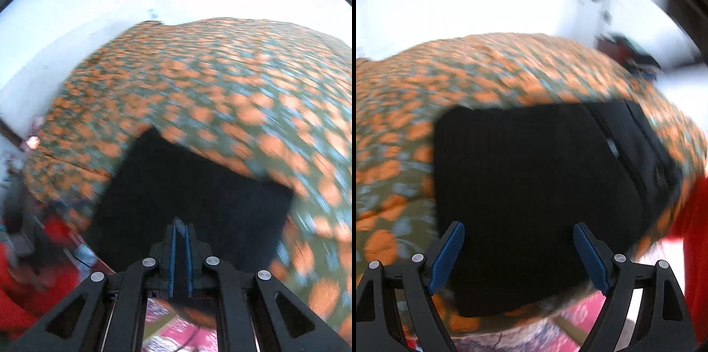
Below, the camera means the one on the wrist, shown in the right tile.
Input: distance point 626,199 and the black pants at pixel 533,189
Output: 117 millimetres
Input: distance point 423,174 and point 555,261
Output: 199 millimetres
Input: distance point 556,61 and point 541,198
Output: 586 millimetres
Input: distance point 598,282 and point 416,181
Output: 230 millimetres
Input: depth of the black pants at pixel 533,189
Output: 187 millimetres
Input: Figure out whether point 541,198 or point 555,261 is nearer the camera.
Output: point 555,261
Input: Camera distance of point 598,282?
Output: 67 millimetres
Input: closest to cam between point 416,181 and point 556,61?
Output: point 416,181
